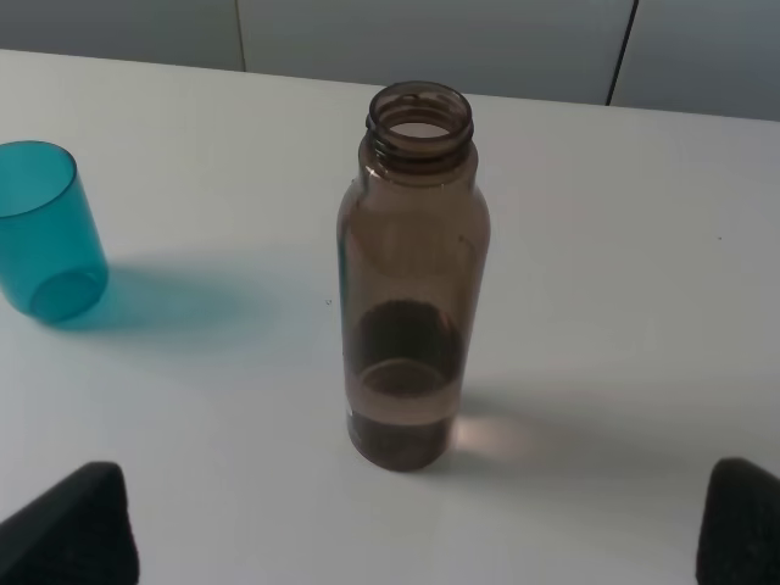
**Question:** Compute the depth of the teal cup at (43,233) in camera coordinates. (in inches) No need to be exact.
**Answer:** 17 inches

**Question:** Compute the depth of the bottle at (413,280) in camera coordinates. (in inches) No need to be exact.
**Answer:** 12 inches

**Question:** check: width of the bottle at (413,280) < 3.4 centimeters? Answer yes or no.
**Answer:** no

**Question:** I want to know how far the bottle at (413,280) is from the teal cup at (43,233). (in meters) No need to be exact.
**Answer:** 0.24 meters

